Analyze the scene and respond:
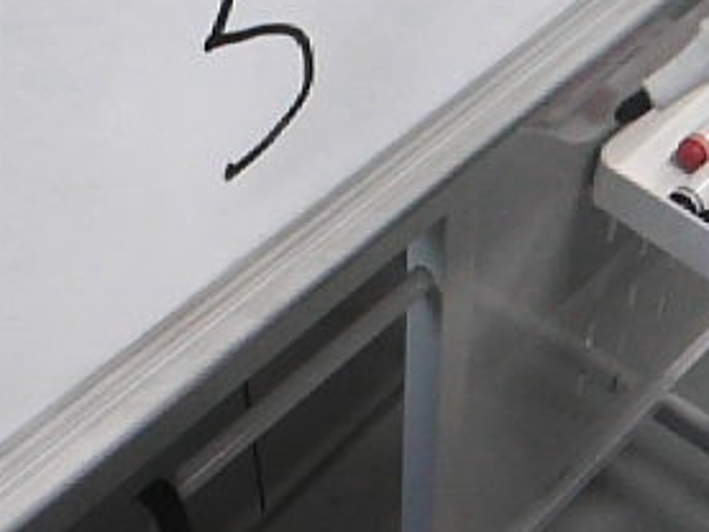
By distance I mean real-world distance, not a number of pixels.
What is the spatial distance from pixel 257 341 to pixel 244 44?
0.078 metres

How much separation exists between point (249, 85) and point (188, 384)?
0.265 feet

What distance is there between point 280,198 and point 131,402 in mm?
70

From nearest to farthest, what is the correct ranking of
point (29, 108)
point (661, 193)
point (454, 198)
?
1. point (29, 108)
2. point (454, 198)
3. point (661, 193)

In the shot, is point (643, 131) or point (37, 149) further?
point (643, 131)

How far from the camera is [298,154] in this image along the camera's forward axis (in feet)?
1.134

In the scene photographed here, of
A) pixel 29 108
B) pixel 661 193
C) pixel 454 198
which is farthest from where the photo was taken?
pixel 661 193

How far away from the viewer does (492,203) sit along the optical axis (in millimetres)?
494

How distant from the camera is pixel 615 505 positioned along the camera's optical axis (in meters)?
1.252

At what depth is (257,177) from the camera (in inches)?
13.32

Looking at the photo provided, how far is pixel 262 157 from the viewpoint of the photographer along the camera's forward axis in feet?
1.113

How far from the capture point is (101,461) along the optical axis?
308 mm

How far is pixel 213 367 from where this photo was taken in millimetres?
326

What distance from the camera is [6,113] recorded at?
0.972 ft

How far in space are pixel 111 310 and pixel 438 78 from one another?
12.4 centimetres

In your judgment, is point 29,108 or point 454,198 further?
point 454,198

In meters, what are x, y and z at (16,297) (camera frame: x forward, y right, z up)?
(0.299, -0.081, -0.008)

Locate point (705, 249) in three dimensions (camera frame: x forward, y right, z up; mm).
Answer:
(542, 146, 6)

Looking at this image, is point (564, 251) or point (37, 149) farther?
point (564, 251)

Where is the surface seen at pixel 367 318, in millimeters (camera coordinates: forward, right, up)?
(473, 5, -20)

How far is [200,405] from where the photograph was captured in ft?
1.107

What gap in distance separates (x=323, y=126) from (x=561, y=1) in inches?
3.86

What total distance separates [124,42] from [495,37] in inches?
4.84
